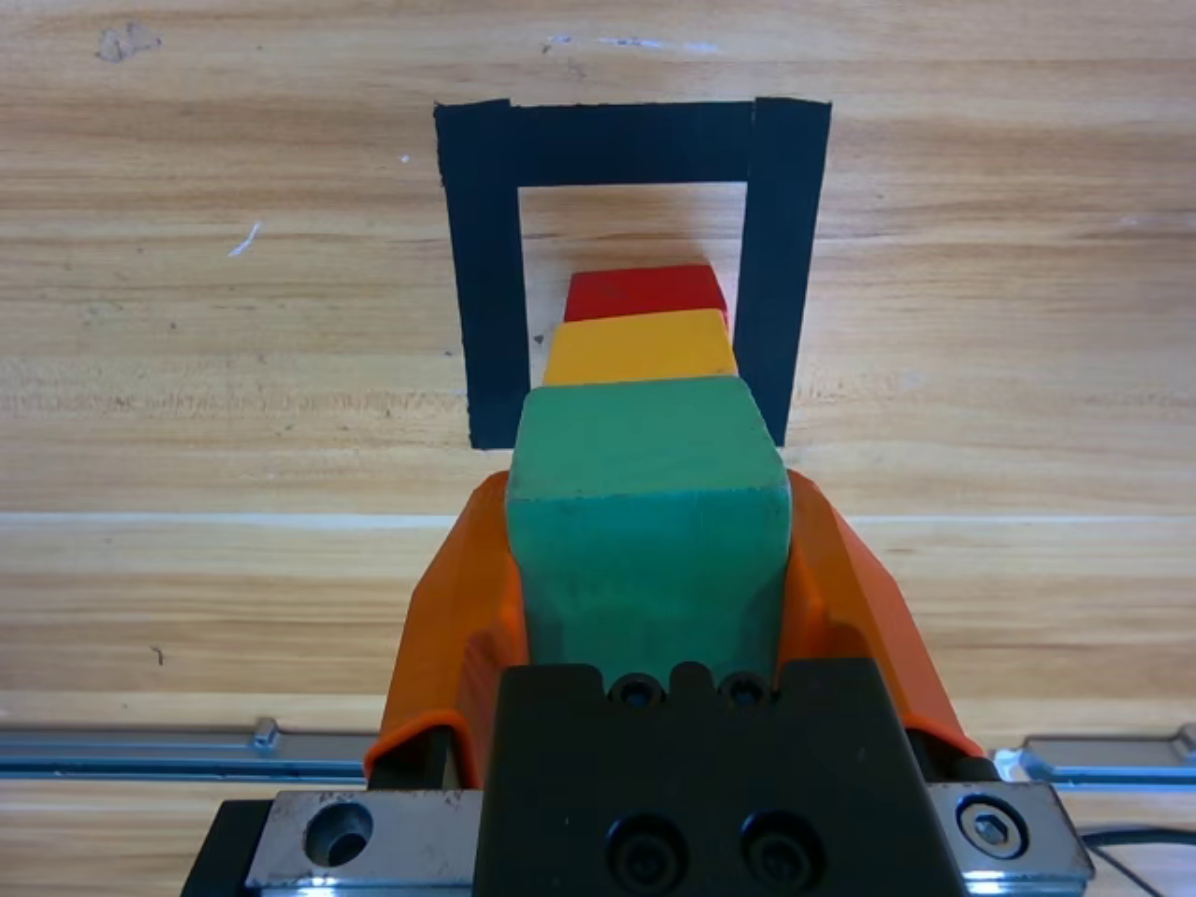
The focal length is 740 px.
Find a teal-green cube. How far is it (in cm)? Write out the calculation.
Location: (649, 505)
Opposite edges: (510, 542), (790, 524)
Apparent size = √((790 - 510)² + (542 - 524)²) = 281 px
Actual size ≈ 4.1 cm
Distance from the camera = focal length × actual size / apparent size = 740 × 4.1 / 281 = 10.8 cm
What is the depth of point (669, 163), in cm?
19.6
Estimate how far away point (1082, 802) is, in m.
0.330
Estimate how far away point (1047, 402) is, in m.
0.229
